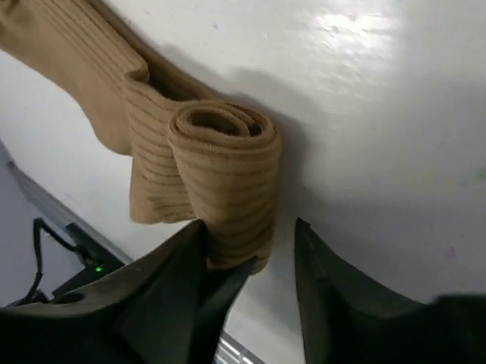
What distance lies between the brown sock at pixel (203, 151) and the tips of the gripper?
a: 127 millimetres b: 75 millimetres c: 44 millimetres d: 215 millimetres
c
